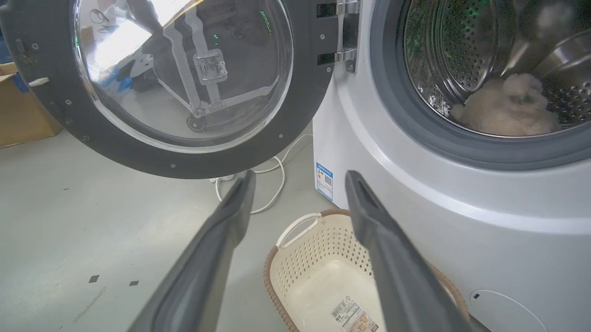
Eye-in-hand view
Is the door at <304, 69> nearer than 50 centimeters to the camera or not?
yep
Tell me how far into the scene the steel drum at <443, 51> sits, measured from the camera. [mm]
611
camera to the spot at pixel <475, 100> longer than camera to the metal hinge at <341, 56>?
yep
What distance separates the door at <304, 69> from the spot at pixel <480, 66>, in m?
0.502
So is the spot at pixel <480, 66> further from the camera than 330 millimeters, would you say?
yep
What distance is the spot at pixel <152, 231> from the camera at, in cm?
68.2
